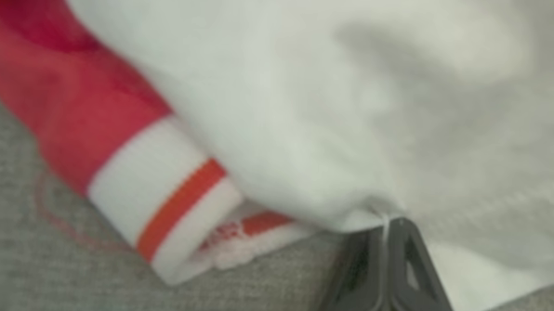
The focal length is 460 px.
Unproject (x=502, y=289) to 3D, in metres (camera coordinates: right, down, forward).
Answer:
(0.044, 0.026, 0.082)

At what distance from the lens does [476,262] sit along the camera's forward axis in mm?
86

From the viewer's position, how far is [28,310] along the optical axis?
7.8 cm

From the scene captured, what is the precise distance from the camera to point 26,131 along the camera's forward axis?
8.4 centimetres

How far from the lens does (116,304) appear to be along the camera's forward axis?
78 millimetres

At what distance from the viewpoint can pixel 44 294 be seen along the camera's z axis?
78mm

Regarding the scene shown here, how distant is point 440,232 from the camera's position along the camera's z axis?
0.294ft

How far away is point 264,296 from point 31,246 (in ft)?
0.124

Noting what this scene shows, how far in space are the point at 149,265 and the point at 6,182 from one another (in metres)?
0.026

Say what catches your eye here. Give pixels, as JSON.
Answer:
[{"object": "white hem", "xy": [520, 195]}]

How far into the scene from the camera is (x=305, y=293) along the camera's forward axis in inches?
3.12

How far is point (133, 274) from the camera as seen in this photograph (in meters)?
0.079

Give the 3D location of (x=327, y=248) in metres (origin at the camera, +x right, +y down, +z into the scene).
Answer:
(0.009, 0.017, 0.083)
